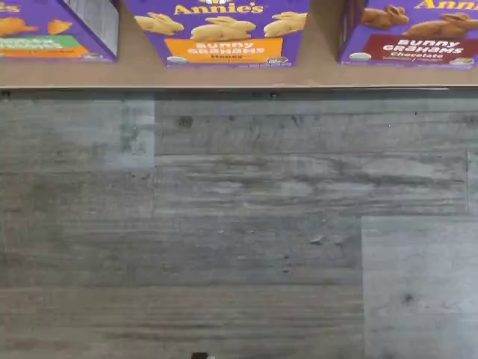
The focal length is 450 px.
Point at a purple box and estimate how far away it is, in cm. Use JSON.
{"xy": [256, 34], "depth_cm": 38.5}
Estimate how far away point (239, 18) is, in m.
0.353
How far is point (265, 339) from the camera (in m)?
0.528
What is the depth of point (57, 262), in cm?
54.3
